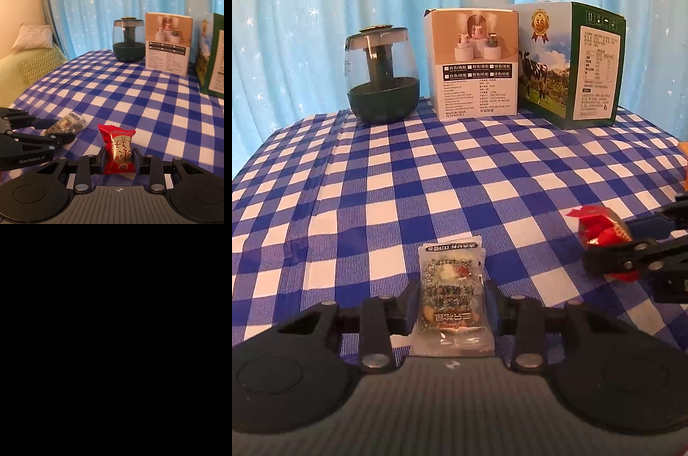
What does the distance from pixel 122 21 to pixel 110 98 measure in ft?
0.971

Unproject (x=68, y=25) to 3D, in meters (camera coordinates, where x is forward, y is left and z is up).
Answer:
(0.956, 0.411, 0.807)

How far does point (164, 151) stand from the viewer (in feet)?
0.558

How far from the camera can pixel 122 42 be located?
0.425 meters

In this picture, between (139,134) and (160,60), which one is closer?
(139,134)

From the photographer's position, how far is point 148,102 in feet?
0.828

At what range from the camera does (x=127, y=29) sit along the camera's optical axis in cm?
38.2

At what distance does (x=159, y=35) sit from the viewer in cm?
29.9

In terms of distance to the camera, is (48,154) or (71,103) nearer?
(48,154)

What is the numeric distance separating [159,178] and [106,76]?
13.19 inches

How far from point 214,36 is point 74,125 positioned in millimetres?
325

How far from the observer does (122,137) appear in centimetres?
13.0

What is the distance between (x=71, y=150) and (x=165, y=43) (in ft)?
1.146

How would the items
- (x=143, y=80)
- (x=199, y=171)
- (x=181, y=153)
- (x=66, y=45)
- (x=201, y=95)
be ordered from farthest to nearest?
(x=66, y=45) → (x=143, y=80) → (x=201, y=95) → (x=181, y=153) → (x=199, y=171)

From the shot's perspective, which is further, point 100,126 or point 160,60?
point 160,60

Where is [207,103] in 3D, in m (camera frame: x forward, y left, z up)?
(0.227, -0.208, 0.023)

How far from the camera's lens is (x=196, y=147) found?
0.163 meters

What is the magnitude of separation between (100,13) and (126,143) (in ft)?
2.963

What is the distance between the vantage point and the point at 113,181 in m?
0.149

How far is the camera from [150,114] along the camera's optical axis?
0.746ft

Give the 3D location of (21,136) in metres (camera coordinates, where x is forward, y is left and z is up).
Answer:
(0.125, 0.110, -0.028)

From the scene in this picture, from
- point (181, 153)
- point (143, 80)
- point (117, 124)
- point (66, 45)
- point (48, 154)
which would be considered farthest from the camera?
point (66, 45)

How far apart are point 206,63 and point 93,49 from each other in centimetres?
87.3
